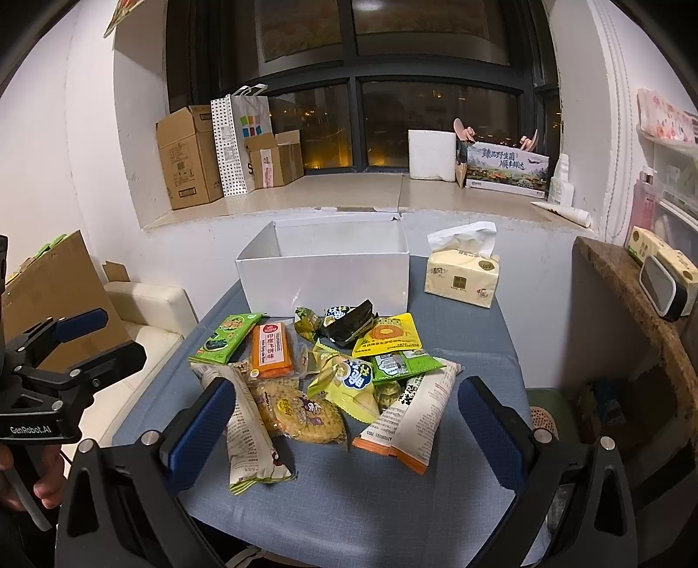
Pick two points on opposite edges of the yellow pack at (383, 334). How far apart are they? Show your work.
Actual size ≈ 8.1 cm
Edges: (360, 338), (416, 330)
Apparent size = √((416 − 360)² + (338 − 330)²) = 57 px
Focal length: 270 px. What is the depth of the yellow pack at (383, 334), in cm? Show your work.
Depth = focal length × actual size ÷ apparent size = 270 × 8.1 ÷ 57 = 38.4 cm
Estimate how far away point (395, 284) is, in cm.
42.1
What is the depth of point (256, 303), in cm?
46.9
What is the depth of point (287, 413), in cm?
26.0
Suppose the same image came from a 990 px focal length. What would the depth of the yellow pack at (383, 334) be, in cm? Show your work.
Depth = focal length × actual size ÷ apparent size = 990 × 8.1 ÷ 57 = 140.7 cm
